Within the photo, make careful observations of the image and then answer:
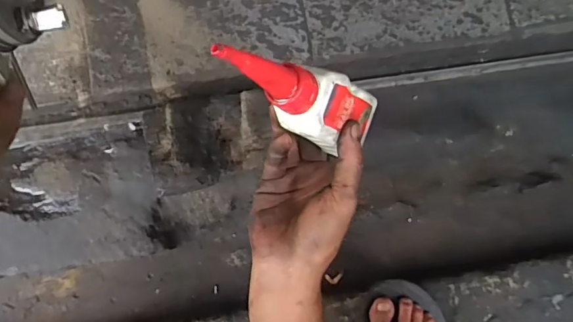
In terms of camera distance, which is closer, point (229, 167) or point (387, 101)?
point (229, 167)

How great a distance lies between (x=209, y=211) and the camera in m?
0.626

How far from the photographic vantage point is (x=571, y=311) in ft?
2.041

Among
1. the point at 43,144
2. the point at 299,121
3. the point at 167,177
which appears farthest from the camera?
the point at 43,144

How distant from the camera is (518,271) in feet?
2.003

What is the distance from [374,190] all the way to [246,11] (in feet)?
1.031

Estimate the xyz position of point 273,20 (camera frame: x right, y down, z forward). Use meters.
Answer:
(-0.019, -0.195, 0.624)

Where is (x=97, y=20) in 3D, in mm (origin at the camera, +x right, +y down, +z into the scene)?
(-254, -189, 604)

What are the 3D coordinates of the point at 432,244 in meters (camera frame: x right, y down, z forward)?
(0.219, 0.126, 0.674)

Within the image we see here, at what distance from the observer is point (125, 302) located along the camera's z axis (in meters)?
0.630

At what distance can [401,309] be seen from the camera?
571 mm

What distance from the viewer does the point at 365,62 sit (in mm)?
634

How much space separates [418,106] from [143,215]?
41.5cm

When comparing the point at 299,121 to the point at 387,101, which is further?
the point at 387,101

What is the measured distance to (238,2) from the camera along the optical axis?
623mm

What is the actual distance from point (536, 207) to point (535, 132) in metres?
0.113

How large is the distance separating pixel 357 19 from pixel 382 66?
7.5 centimetres

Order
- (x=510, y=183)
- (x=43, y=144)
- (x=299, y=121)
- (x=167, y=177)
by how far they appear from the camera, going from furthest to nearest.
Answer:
1. (x=510, y=183)
2. (x=43, y=144)
3. (x=167, y=177)
4. (x=299, y=121)

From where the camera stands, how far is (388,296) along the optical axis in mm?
583

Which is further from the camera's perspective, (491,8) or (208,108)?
(491,8)

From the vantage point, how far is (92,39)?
1.971 ft

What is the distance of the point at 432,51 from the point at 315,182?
0.375m

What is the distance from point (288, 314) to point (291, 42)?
15.88 inches
